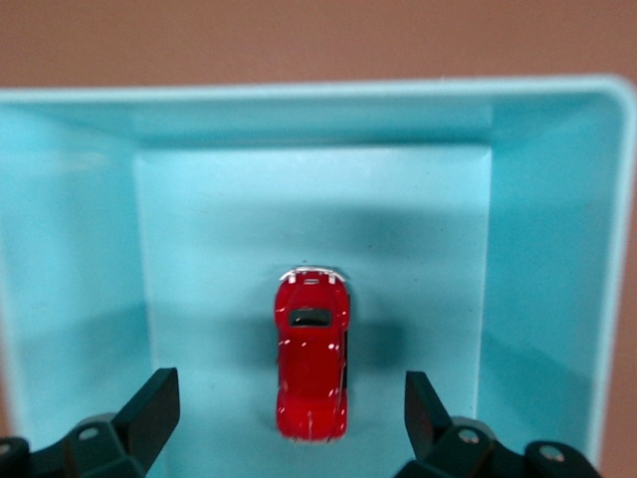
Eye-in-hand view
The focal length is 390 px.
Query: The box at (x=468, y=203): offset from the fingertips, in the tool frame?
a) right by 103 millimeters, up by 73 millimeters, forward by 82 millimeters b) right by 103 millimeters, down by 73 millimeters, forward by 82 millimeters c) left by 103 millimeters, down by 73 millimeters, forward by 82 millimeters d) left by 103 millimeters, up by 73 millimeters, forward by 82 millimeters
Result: a
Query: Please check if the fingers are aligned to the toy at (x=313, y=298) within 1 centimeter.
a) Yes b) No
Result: b
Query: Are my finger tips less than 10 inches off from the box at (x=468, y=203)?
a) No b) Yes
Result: b
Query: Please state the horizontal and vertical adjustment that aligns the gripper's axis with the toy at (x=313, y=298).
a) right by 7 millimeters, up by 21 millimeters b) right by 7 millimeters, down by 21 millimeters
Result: a
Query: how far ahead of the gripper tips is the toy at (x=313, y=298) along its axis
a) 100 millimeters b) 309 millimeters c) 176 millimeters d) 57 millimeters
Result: d
